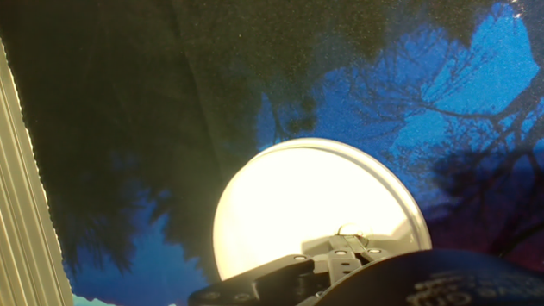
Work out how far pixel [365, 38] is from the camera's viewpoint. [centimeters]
roughly 22.7 cm
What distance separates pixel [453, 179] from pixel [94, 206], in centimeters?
roughly 30.3 cm
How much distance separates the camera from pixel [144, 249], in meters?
roughly 0.339 m
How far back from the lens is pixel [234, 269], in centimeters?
roughly 26.1 cm
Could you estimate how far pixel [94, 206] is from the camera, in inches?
roughly 14.2 in
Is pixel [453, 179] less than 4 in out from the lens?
no
